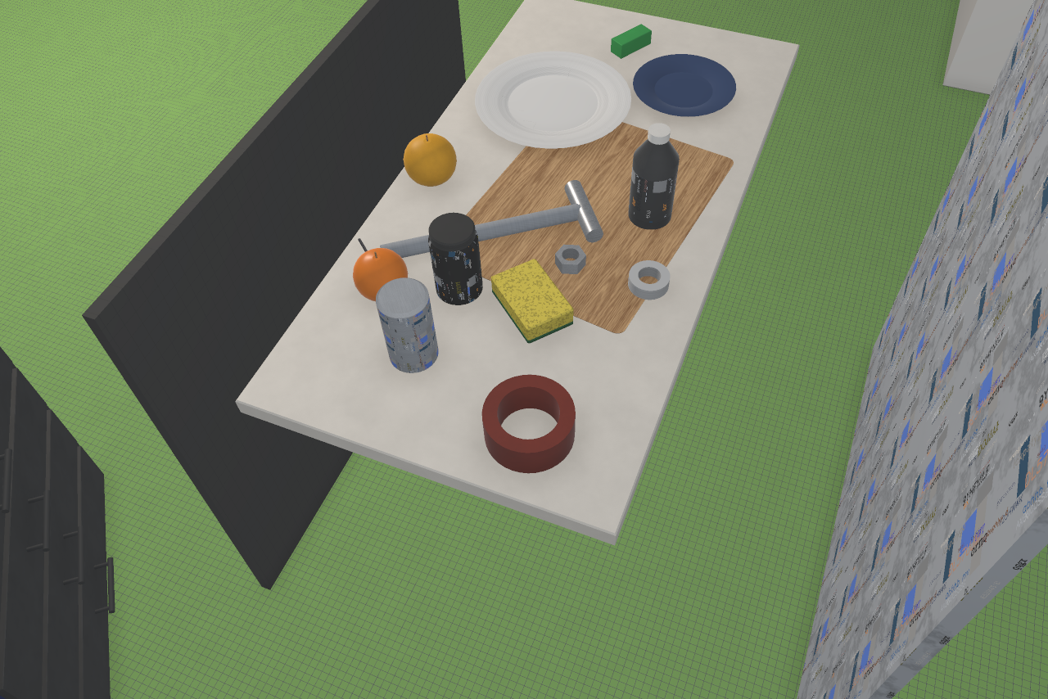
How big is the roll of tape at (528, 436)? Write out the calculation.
True span ≈ 12.2 cm
Edges: (528, 375), (528, 472)
Apparent span = 472 − 375 = 97 px
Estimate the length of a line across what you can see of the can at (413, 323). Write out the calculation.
True span ≈ 6.3 cm
Edges: (383, 330), (432, 320)
Apparent span = √((432 − 383)² + (330 − 320)²) = 50 px
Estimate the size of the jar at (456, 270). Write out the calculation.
True span ≈ 13.0 cm
Edges: (449, 212), (461, 304)
Apparent span = √((461 − 449)² + (304 − 212)²) = 93 px
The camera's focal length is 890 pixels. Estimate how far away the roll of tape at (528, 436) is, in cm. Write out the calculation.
Depth = focal length × true span / apparent span = 890 × 12.2 / 97 = 111.9 cm
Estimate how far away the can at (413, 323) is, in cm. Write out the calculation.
Depth = focal length × true span / apparent span = 890 × 6.3 / 50 = 112.1 cm
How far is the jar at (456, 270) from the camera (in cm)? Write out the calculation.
Depth = focal length × true span / apparent span = 890 × 13.0 / 93 = 124.4 cm
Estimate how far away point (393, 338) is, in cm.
112.0
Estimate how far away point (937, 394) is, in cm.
122.0
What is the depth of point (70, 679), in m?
1.51
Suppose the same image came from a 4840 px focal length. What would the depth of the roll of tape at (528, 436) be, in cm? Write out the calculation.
Depth = focal length × true span / apparent span = 4840 × 12.2 / 97 = 608.7 cm
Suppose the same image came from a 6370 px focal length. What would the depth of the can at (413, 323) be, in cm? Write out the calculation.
Depth = focal length × true span / apparent span = 6370 × 6.3 / 50 = 802.6 cm
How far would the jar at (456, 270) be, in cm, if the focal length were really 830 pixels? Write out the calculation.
Depth = focal length × true span / apparent span = 830 × 13.0 / 93 = 116.0 cm
